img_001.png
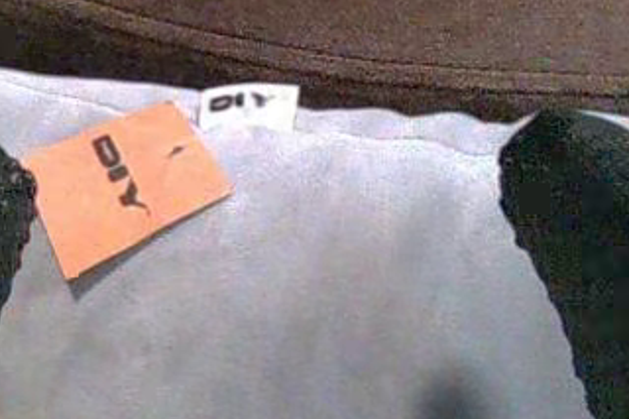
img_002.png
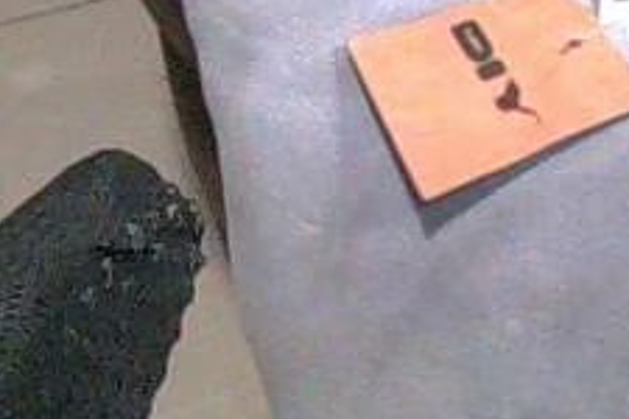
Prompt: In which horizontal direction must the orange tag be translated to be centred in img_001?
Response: right

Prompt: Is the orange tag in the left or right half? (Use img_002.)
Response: right

